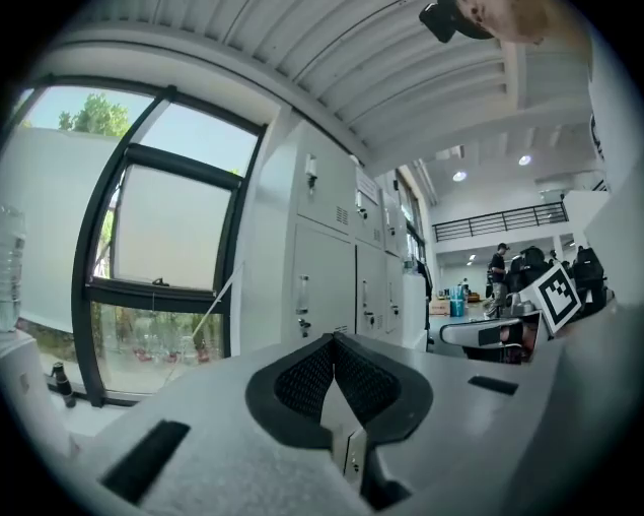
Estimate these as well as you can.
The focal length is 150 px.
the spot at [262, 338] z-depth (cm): 44.5
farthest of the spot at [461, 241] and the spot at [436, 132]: spot at [461, 241]
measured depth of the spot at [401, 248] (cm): 102.1
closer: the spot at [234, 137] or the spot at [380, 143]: spot at [234, 137]
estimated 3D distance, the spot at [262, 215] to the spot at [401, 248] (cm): 92.1
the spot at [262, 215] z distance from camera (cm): 60.2
